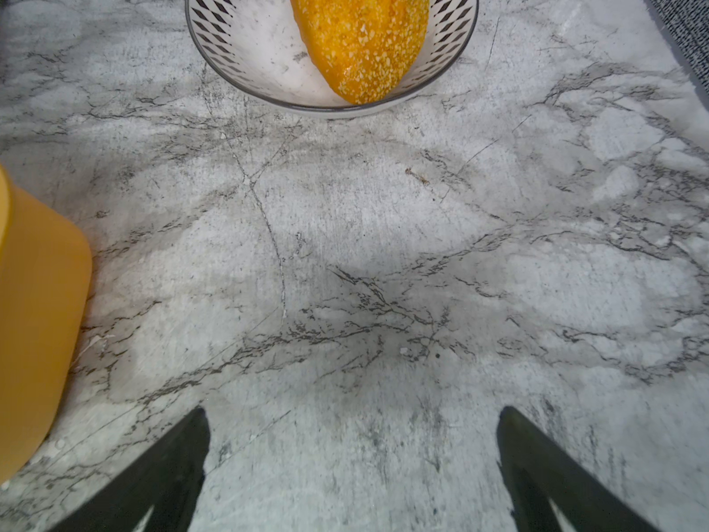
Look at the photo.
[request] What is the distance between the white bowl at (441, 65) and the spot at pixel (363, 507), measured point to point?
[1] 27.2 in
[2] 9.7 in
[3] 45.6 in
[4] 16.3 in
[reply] 2
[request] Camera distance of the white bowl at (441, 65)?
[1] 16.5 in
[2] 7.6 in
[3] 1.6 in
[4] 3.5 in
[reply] 2
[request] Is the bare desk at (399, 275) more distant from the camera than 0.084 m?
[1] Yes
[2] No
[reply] 1
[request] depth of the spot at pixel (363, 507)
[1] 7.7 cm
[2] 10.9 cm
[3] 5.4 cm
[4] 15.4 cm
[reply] 4
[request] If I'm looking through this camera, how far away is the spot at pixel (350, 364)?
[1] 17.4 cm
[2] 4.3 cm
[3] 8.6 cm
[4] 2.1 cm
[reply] 1
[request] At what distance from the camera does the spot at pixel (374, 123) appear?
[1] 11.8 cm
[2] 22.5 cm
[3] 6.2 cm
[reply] 2
